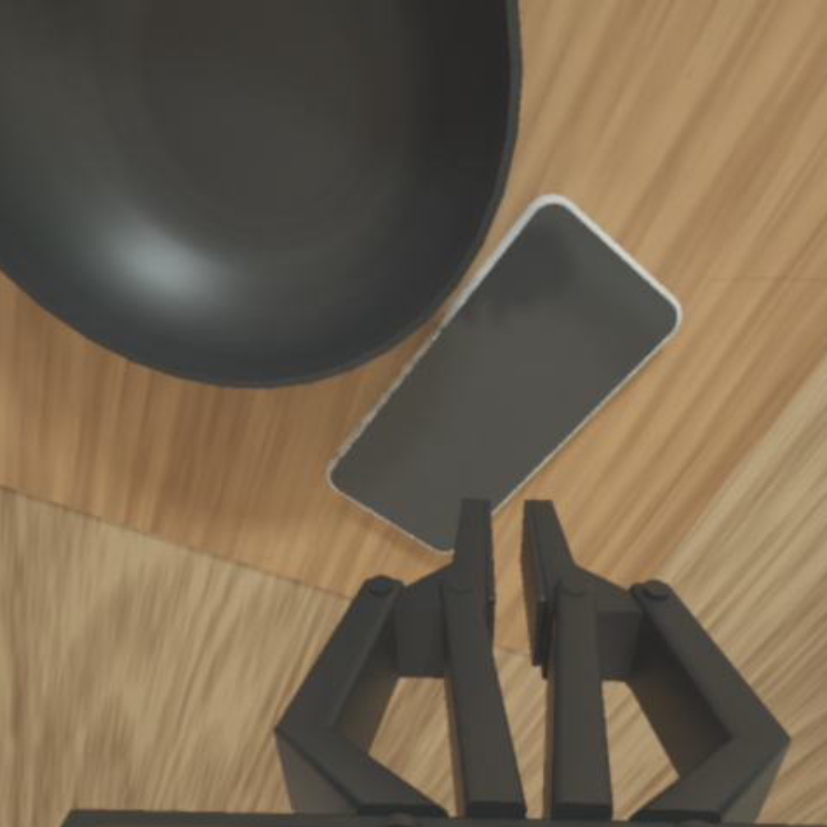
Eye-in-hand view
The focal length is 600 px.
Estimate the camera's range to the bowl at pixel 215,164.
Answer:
approximately 7.8 inches
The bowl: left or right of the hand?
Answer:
left
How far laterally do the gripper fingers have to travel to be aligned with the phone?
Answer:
0.2 inches to the right
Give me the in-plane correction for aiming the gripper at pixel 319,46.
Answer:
2.2 inches to the left and 4.2 inches up
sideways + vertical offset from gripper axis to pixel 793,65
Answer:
3.6 inches to the right and 4.0 inches up
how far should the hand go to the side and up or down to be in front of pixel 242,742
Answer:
5.7 inches to the left and 9.5 inches down
